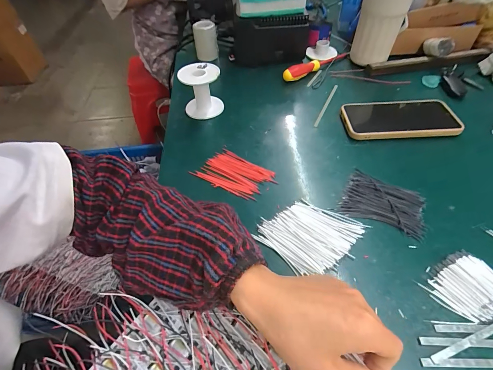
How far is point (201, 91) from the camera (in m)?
0.415
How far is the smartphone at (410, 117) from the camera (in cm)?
42.5
